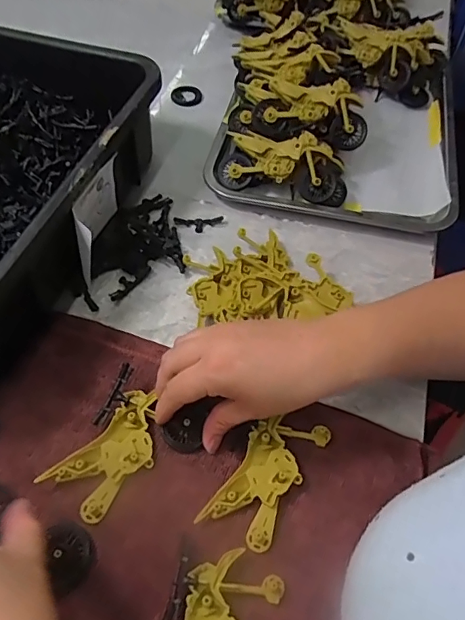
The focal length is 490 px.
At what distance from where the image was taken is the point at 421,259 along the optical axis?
483mm

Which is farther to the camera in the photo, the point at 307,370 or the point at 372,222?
the point at 372,222

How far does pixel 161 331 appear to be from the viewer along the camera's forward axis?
42.3cm

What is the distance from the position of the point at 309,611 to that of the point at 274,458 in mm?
93

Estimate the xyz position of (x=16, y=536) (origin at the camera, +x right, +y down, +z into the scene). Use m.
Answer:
(-0.106, 0.111, 0.240)

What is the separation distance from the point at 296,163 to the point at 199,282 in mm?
167

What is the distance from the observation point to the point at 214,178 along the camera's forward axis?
0.511 m

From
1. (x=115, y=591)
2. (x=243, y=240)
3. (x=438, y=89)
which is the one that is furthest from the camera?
(x=438, y=89)

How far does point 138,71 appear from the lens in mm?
491

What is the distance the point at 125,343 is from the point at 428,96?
1.660 feet

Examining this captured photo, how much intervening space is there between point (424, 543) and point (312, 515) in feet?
0.333

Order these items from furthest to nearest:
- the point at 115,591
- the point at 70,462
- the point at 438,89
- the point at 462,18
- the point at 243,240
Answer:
the point at 462,18
the point at 438,89
the point at 243,240
the point at 70,462
the point at 115,591

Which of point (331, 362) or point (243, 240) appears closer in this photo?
point (331, 362)

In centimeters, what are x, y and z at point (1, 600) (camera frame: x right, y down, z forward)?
(-9.3, 11.7, 19.6)

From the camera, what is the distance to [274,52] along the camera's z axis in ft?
1.903

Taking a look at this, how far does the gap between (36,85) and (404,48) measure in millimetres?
434

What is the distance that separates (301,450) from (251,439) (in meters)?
0.036

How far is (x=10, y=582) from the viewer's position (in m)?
0.204

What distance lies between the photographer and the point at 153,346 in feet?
1.351

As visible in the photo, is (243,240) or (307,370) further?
(243,240)

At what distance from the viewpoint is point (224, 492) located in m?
0.333

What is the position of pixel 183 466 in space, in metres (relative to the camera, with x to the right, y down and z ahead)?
(-0.035, 0.111, 0.348)

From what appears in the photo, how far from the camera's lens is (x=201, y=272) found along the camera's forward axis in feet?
1.493
